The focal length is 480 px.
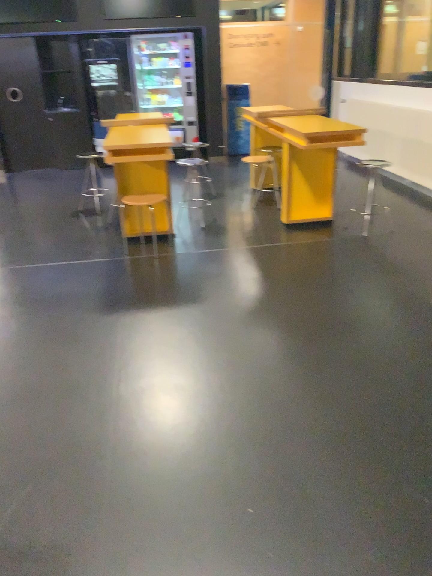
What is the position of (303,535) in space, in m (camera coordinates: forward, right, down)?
(1.56, 0.29, 0.83)

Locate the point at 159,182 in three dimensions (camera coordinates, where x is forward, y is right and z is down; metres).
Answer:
(4.02, -0.46, -0.84)

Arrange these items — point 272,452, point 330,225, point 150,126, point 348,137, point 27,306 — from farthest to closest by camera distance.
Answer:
point 330,225 > point 150,126 > point 348,137 > point 27,306 > point 272,452

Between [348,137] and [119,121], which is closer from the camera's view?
[348,137]

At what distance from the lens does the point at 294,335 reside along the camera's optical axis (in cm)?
269

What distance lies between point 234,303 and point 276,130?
1846mm

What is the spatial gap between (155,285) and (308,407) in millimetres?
1600

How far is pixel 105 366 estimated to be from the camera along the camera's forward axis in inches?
98.2

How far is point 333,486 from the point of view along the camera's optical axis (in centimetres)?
173

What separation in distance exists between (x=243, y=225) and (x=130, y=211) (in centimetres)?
106

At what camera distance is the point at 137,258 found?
387 centimetres

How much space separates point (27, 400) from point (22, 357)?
0.41 m

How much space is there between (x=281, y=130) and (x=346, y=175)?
3.43 ft

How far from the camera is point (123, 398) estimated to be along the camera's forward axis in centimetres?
225

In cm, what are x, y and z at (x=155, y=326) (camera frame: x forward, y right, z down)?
(287, -36, 27)

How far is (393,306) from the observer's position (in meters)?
2.95

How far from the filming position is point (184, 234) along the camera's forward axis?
14.3 feet

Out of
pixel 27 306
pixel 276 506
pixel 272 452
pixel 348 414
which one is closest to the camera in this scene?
pixel 276 506

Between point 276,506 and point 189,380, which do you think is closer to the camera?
point 276,506

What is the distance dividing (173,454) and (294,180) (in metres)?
3.01

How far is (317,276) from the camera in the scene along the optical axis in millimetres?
3391

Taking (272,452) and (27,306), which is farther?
(27,306)

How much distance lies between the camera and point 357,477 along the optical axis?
1765 mm
